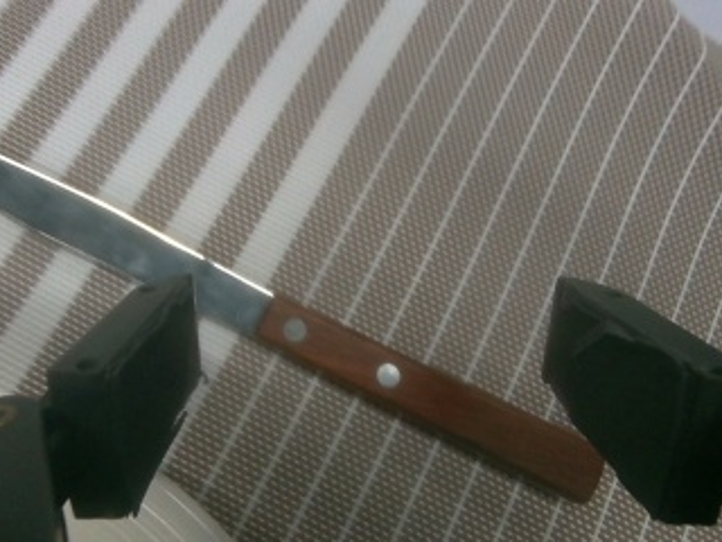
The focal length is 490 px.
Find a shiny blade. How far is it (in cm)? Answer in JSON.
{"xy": [73, 217], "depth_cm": 14.4}
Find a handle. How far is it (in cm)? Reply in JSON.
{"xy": [531, 446], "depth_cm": 13.7}
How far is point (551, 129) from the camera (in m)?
0.17
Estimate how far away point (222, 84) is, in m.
0.16
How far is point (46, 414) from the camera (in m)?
0.06
